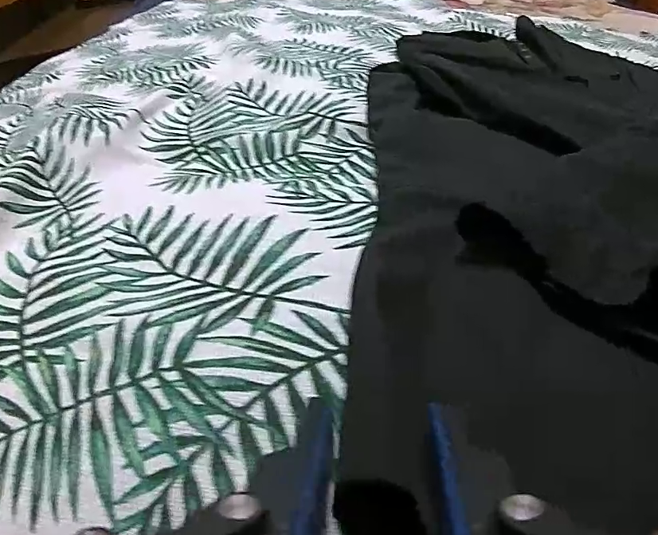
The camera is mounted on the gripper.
At which pixel can you see a green leaf-print cover, and how far away, in centimeters?
(x=70, y=252), 20.9 cm
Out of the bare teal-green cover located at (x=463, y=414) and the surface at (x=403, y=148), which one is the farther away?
I don't see the bare teal-green cover anywhere in the frame.
